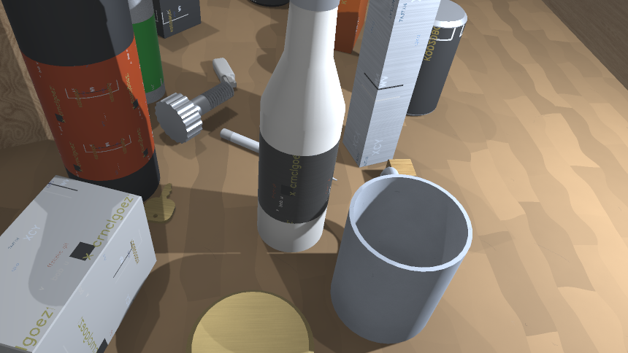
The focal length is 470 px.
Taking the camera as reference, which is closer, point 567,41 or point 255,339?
point 255,339

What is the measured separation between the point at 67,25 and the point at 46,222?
0.13 meters

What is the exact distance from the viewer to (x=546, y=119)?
0.59 meters

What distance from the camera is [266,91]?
0.32 metres

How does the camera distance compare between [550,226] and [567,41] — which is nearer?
[550,226]

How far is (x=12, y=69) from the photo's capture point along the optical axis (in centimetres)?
41.4

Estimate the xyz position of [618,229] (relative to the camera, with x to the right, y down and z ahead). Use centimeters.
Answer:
(30.3, 5.3, 46.9)

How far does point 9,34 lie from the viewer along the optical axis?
1.292 feet

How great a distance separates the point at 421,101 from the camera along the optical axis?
0.55 meters

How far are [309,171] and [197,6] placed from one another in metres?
0.41

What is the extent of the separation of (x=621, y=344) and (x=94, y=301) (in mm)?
400

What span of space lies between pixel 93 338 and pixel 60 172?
0.20 meters

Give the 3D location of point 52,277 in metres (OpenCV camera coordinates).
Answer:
(-0.156, 0.060, 0.281)

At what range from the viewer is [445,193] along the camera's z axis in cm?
33.8

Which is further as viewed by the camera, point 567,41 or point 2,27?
point 567,41

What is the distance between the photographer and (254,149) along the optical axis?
0.49m

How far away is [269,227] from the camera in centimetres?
39.5
